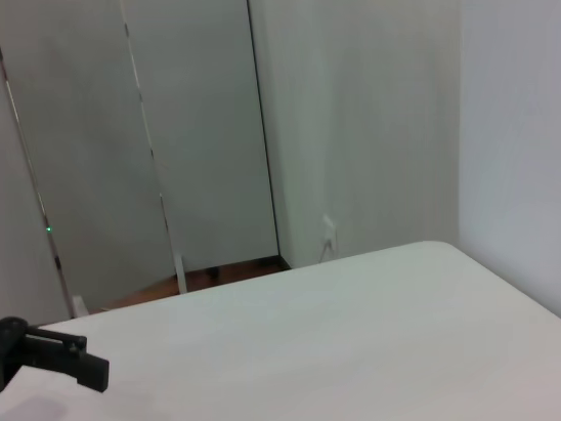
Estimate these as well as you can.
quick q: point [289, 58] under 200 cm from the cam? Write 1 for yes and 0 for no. 1
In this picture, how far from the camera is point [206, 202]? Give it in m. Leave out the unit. 1.848
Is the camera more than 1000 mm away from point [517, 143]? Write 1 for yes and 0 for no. 0
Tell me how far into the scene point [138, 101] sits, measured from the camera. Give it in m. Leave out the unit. 1.713
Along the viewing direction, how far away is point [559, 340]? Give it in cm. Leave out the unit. 55.4
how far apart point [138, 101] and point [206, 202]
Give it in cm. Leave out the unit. 35.1
